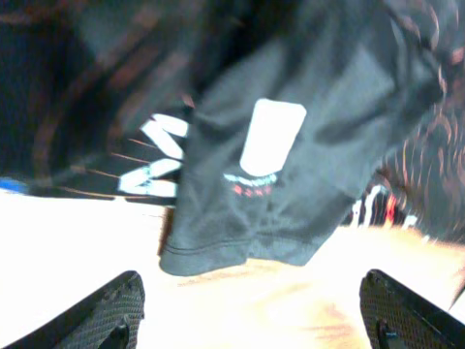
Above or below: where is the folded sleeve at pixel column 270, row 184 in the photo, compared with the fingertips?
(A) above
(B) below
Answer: A
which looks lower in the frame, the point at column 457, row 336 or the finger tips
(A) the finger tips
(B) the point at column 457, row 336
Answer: B
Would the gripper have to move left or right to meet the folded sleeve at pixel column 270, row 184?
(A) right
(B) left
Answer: A
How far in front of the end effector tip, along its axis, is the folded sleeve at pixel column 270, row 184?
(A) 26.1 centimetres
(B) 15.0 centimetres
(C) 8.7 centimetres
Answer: C
